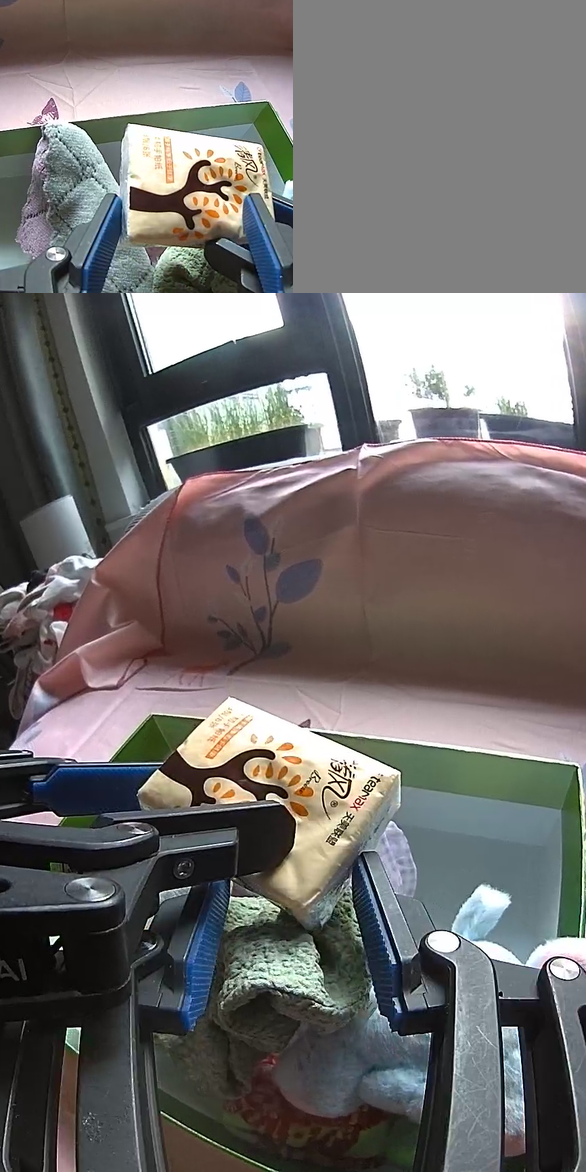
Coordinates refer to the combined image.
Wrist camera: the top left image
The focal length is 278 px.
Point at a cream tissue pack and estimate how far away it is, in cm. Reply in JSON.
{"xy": [195, 192], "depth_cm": 11.6}
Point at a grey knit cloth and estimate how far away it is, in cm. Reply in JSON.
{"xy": [69, 179], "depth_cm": 15.2}
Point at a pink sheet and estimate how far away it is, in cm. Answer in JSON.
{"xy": [141, 79], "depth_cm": 33.3}
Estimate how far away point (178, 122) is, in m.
0.232
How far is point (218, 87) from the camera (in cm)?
35.9
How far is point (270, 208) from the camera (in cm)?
13.1
